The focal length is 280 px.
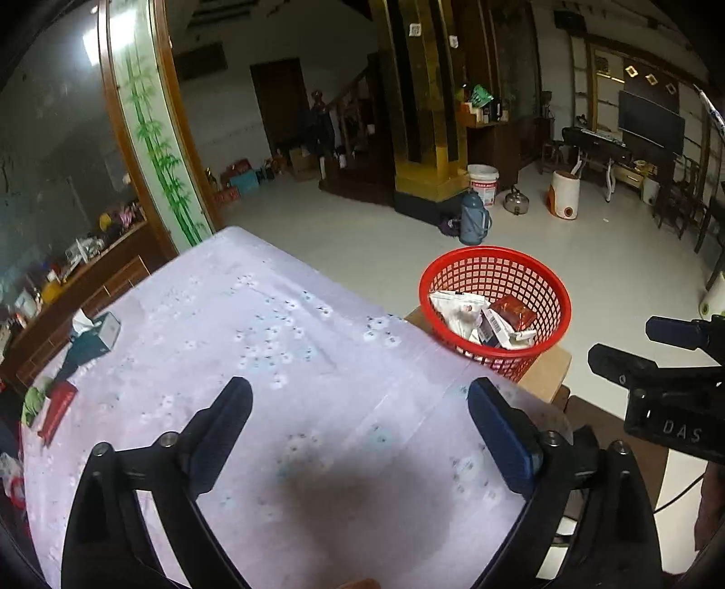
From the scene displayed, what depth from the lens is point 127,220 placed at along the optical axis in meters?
0.792

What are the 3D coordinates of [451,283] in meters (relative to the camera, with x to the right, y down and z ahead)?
(0.140, -0.027, 0.413)

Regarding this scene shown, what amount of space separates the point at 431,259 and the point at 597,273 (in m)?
1.210

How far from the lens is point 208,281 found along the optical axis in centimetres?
52.5

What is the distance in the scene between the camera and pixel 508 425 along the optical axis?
0.075 m

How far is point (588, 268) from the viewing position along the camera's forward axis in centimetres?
141.6

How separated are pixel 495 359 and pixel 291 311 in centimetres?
28.4

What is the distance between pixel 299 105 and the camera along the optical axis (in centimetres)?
395.8

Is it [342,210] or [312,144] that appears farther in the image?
[312,144]

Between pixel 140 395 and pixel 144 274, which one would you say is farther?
pixel 144 274

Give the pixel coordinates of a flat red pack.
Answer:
(56, 410)

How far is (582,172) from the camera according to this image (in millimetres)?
2650

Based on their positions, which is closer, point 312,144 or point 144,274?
point 144,274

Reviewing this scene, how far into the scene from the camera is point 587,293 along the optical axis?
1266mm

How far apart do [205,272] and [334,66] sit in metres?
5.234

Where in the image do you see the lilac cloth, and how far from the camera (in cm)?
[281, 317], 39.7 cm

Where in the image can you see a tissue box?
[97, 333]

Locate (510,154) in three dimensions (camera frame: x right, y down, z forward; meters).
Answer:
(1.453, -1.428, 2.155)

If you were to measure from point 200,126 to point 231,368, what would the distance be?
183.25 inches

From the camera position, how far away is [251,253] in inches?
22.33
